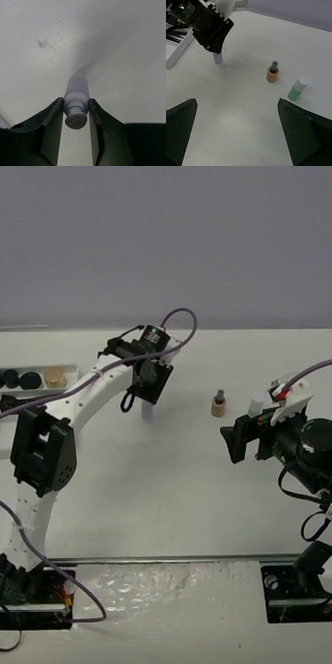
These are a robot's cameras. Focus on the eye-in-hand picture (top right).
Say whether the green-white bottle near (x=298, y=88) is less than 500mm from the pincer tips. Yes
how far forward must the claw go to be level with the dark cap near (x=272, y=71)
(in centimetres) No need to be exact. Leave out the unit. 23
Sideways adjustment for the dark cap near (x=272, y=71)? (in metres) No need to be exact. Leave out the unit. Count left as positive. -0.11
